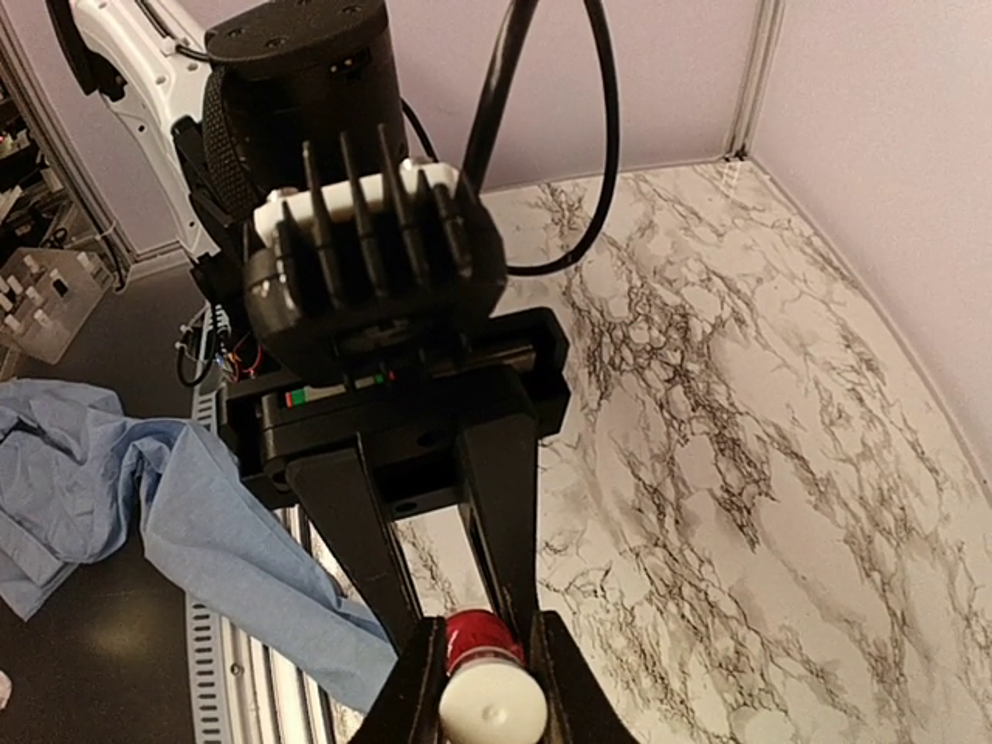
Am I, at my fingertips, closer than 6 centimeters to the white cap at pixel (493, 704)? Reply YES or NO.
YES.
